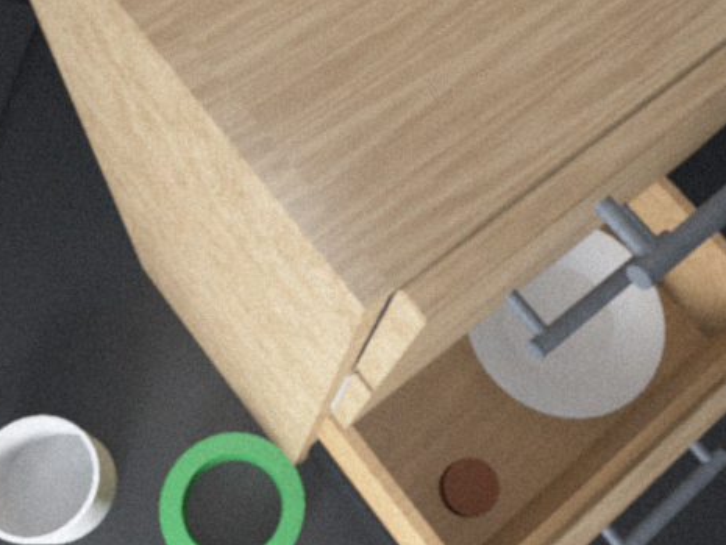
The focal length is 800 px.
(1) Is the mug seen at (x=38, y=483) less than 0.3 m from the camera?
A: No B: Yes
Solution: A
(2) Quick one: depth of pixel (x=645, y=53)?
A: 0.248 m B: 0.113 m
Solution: A
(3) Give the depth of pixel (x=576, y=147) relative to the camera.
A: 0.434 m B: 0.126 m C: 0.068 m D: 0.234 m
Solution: D
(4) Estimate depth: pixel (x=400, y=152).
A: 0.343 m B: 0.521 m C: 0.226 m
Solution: C
